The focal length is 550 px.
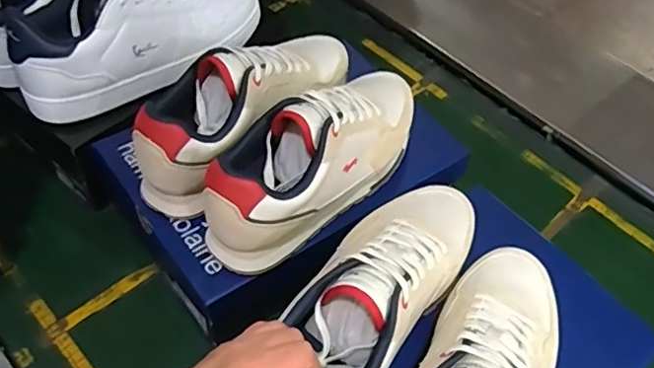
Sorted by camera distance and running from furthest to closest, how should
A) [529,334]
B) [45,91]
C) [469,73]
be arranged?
[469,73], [45,91], [529,334]

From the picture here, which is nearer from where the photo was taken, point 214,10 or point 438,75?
point 214,10

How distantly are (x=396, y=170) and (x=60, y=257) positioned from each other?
42.9cm

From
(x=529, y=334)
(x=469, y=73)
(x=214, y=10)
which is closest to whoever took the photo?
(x=529, y=334)

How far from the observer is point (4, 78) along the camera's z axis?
2.058 ft

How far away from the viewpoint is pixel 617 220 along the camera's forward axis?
0.760 m

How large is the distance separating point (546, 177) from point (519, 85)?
184mm

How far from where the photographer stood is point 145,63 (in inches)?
24.70

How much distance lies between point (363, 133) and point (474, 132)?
348 mm

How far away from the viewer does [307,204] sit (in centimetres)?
49.1

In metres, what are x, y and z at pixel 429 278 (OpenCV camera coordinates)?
(0.082, 0.076, 0.436)

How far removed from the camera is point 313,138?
482 mm

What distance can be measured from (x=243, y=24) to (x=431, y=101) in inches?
12.62

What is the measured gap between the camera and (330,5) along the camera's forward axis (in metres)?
1.010

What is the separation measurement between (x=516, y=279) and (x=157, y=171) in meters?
0.331

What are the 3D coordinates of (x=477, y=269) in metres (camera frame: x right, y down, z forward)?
(0.132, 0.076, 0.482)

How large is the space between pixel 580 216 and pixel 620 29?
1862 mm

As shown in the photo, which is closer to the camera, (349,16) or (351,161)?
(351,161)

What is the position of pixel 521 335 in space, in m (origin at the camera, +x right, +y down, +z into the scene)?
(0.148, 0.116, 0.414)

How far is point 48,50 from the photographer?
0.569 meters

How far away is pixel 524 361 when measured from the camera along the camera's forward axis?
38.1cm

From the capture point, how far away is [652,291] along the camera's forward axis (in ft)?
2.270

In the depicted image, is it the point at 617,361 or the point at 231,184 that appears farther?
the point at 617,361
